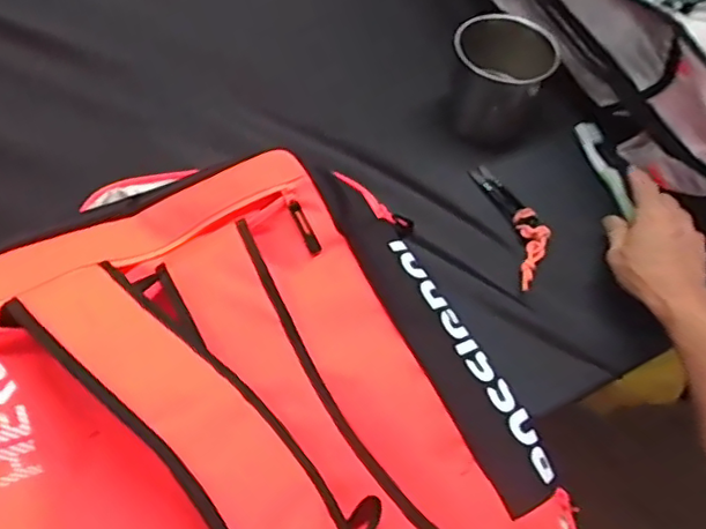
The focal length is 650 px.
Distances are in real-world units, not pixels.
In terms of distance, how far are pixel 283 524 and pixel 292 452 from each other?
4.8 cm

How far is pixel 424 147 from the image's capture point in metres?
0.72

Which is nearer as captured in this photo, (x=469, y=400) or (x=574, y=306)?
(x=469, y=400)

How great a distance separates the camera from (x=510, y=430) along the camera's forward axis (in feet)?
1.69

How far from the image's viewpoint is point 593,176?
703 millimetres

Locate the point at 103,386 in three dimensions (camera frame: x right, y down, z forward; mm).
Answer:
(-165, 80, 422)

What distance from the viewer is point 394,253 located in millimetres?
563

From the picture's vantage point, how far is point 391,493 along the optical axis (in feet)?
1.53

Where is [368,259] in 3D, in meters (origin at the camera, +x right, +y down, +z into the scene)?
(0.013, -0.004, 0.556)

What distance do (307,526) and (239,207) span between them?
0.885 feet

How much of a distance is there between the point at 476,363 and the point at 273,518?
0.21 m

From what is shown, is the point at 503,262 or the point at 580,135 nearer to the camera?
the point at 503,262

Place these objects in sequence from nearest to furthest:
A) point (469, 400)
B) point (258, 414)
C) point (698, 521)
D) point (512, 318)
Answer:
point (258, 414) < point (469, 400) < point (512, 318) < point (698, 521)

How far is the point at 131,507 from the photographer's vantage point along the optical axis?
1.478 feet

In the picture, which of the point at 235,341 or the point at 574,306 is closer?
the point at 235,341

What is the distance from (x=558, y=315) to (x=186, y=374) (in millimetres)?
343

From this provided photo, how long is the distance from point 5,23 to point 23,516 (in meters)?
0.59

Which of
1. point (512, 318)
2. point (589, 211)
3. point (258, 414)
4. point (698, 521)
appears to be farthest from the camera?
point (698, 521)

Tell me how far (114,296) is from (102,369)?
0.07 metres

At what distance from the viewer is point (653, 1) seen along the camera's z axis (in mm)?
606

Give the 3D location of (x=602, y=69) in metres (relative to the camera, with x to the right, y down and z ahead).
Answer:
(0.267, -0.208, 0.709)

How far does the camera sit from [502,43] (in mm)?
696

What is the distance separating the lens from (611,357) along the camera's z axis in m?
0.57
